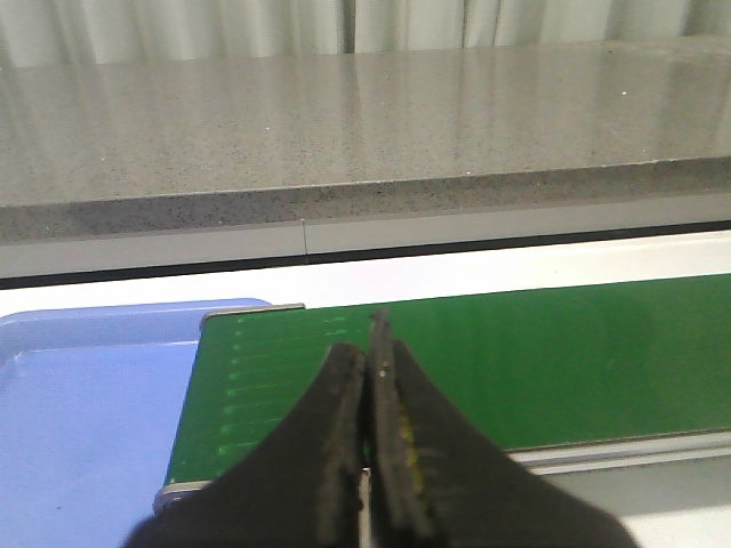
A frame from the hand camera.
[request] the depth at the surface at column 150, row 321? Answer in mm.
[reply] The depth is 495 millimeters.
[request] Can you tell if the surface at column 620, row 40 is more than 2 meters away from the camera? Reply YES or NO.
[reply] NO.
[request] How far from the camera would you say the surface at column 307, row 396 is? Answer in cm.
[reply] Its depth is about 8.8 centimeters.
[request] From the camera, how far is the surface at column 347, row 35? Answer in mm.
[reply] Looks like 1046 millimeters.
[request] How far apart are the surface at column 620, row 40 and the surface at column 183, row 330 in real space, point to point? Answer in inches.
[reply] My estimate is 39.4 inches.
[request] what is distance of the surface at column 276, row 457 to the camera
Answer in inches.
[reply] It's roughly 2.8 inches from the lens.
